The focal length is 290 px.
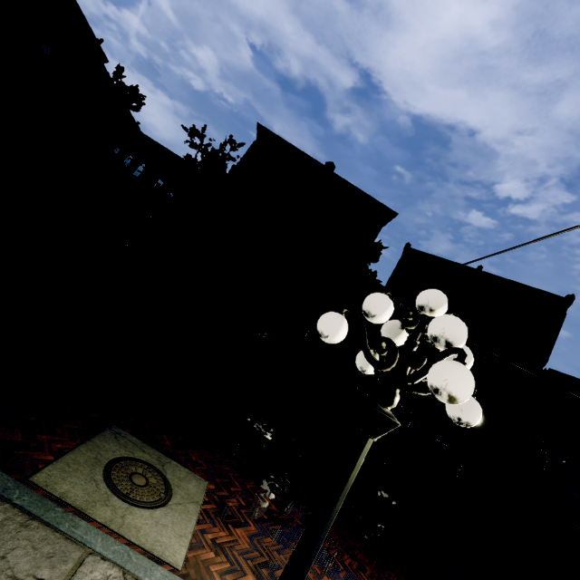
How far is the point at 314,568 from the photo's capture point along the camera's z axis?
482cm

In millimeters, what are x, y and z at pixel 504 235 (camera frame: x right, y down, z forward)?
(57878, -14806, 78312)

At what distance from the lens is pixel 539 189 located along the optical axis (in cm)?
7481

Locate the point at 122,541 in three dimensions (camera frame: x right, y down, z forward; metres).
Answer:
(-1.90, 2.86, 3.29)

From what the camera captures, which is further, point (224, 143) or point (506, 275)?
point (506, 275)

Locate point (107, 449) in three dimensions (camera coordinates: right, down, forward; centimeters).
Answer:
(-288, 251, 457)

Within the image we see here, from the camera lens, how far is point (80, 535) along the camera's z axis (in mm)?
2906

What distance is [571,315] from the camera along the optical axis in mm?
71250

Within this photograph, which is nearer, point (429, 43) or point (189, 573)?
point (189, 573)

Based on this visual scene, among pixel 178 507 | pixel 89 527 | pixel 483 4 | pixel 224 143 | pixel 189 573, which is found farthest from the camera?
pixel 483 4

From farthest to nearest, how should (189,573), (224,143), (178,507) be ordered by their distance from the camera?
(224,143)
(178,507)
(189,573)

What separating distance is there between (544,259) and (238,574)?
97794mm

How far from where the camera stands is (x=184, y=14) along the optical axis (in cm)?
7969

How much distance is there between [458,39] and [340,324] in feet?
352

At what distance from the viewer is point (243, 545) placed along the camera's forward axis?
437cm

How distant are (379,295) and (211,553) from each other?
13.7ft

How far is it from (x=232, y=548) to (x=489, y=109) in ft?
341

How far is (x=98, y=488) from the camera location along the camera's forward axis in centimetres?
375

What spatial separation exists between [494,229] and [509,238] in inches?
173

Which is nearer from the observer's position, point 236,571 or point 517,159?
point 236,571

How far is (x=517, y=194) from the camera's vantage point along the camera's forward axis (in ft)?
252

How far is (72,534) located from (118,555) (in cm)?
50

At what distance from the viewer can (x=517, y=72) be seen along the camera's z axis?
240 ft
